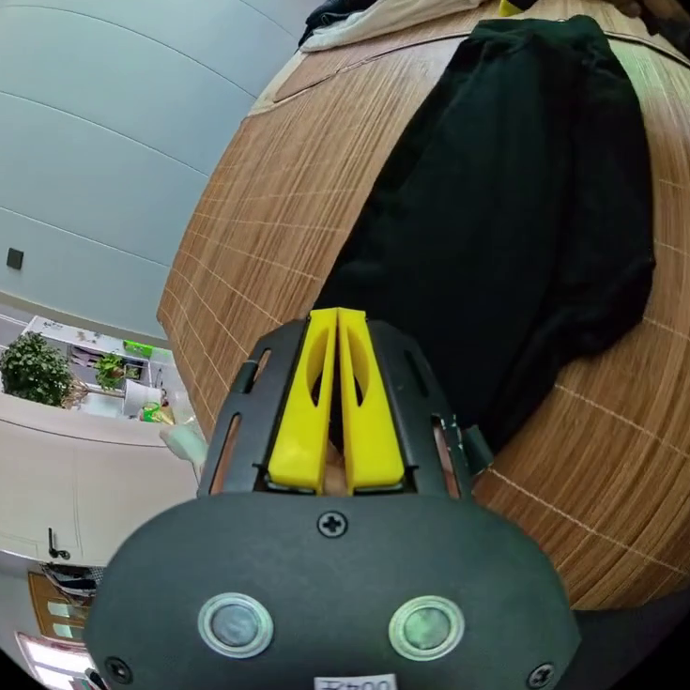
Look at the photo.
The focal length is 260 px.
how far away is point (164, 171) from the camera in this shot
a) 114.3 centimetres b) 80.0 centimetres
a) 114.3 centimetres
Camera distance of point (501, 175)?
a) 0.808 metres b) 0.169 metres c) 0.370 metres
b) 0.169 metres
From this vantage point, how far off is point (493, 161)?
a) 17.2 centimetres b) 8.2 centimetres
a) 17.2 centimetres
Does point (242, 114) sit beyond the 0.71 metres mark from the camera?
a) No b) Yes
b) Yes
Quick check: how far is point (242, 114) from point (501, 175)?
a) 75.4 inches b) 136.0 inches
a) 75.4 inches
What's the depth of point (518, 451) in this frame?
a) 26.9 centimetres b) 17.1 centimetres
b) 17.1 centimetres
